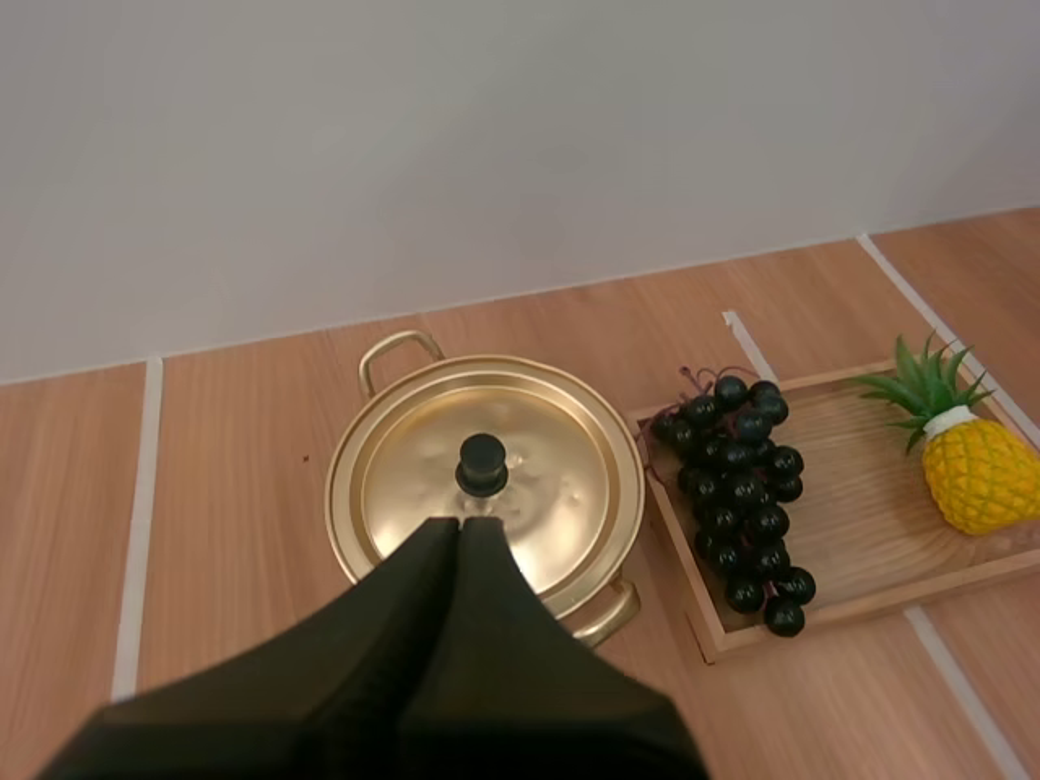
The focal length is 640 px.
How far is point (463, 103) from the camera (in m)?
0.378
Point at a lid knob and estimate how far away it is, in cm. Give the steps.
Position in the image: (480, 462)
Edges: (481, 434), (481, 498)
Apparent size = 498 - 434 = 64 px
True size ~ 3.4 cm
Distance from the camera = focal length * true size / apparent size = 640 * 3.4 / 64 = 34.0 cm
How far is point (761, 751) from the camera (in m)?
0.329
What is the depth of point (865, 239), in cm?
58.0
